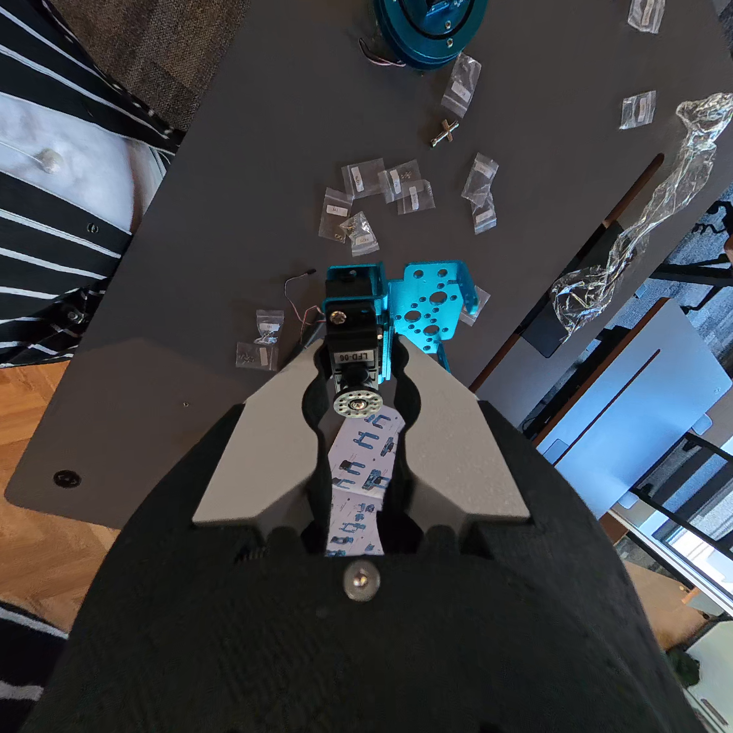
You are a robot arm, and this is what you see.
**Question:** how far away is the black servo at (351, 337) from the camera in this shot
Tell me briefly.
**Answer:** About 11.4 cm from the camera.

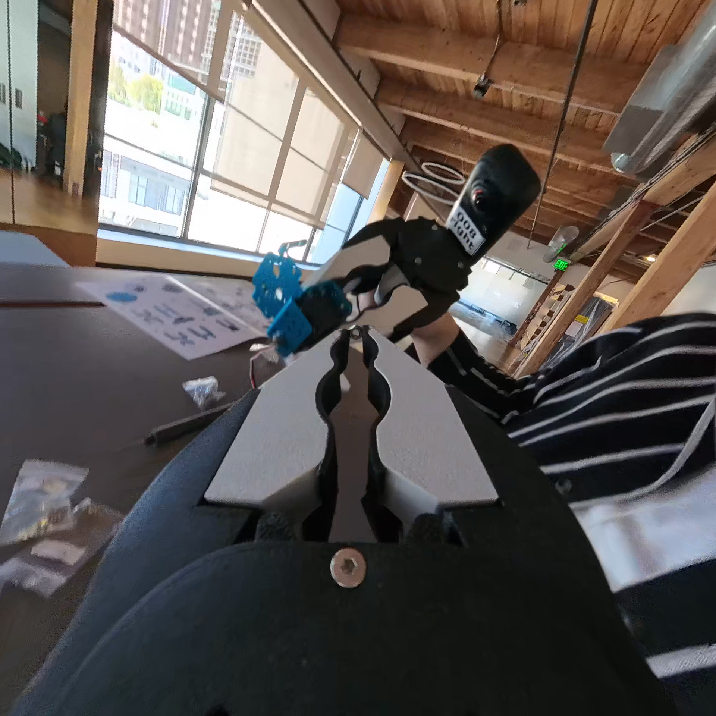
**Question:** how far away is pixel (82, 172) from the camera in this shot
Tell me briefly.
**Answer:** About 223.9 cm from the camera.

